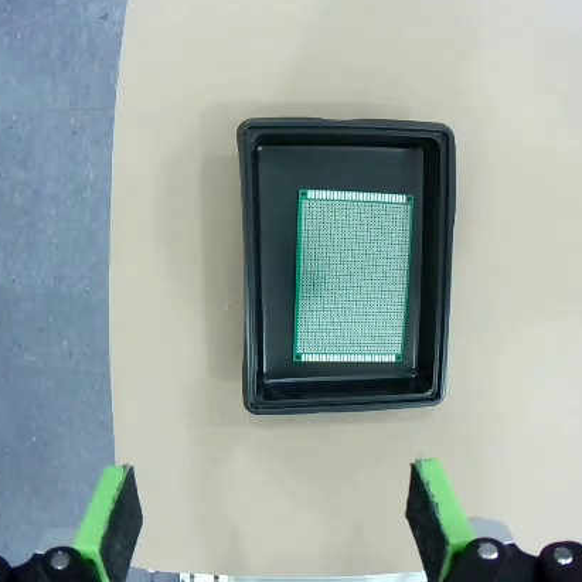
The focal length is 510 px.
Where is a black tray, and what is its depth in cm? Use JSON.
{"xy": [288, 155], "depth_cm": 32.7}
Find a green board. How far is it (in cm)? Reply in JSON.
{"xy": [353, 252], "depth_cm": 34.5}
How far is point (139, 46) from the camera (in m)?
0.31
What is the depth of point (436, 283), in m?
0.33
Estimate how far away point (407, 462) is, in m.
0.38
